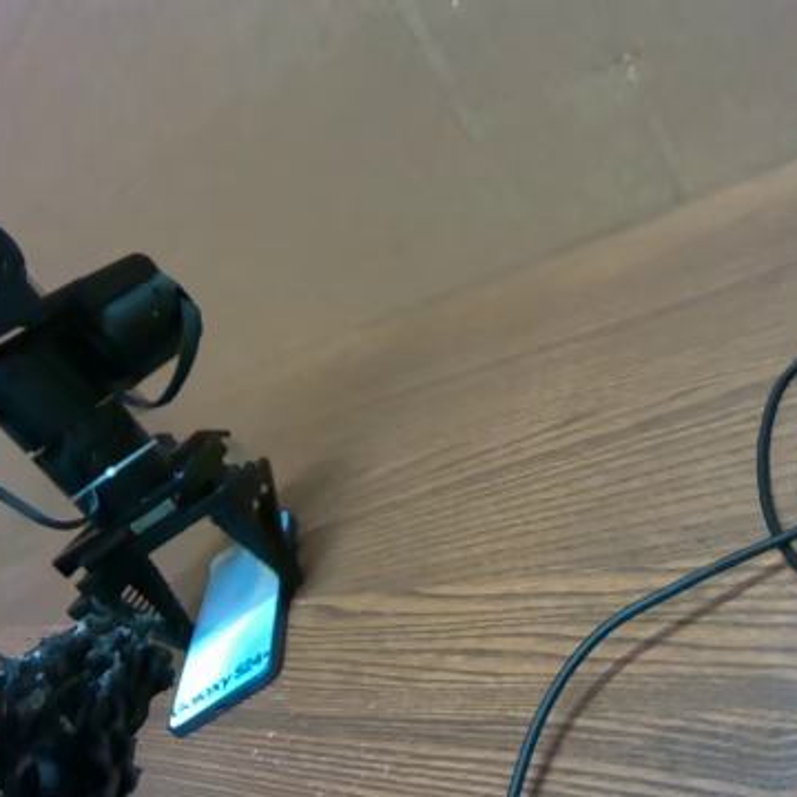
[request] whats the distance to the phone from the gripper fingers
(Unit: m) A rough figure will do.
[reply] 0.39
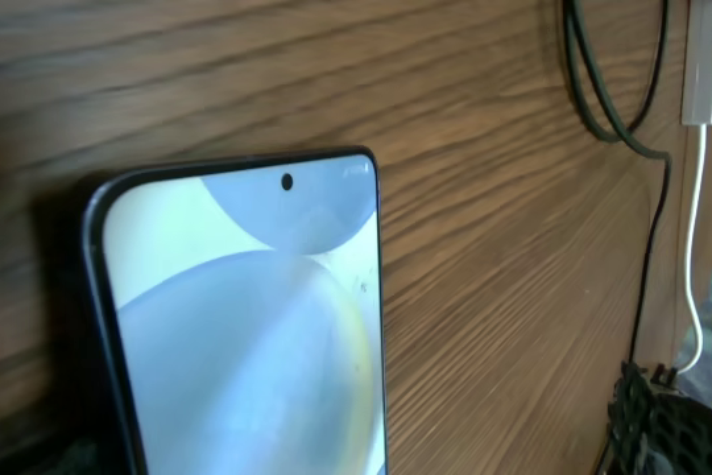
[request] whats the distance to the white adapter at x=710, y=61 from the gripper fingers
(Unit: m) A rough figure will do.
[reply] 0.41
